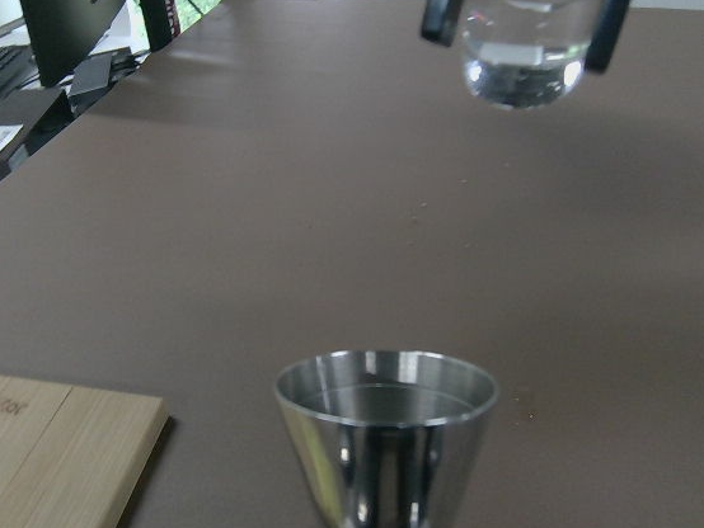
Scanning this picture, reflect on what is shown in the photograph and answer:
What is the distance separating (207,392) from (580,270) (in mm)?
316

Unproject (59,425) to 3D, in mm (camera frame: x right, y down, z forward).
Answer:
(-179, 99, 354)

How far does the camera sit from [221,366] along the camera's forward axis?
0.41 meters

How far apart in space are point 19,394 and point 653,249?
50.8cm

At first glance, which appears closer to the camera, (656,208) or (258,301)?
(258,301)

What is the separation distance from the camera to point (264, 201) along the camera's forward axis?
1.925ft

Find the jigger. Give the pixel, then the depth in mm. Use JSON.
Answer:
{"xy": [385, 457], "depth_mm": 108}

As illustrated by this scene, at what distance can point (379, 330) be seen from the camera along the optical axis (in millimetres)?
444

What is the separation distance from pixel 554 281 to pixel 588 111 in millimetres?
351

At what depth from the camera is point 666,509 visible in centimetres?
33.1

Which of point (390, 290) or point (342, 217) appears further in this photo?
point (342, 217)

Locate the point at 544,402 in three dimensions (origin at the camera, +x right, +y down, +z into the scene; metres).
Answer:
(0.127, 0.092, 0.390)

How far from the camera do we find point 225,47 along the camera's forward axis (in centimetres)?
94.1

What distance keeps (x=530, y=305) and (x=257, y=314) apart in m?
0.21

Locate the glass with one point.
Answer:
[524, 39]

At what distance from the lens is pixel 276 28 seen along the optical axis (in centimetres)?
101.3

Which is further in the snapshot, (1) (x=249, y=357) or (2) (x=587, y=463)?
(1) (x=249, y=357)

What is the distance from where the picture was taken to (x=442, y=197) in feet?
1.93

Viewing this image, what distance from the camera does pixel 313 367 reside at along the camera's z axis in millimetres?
142
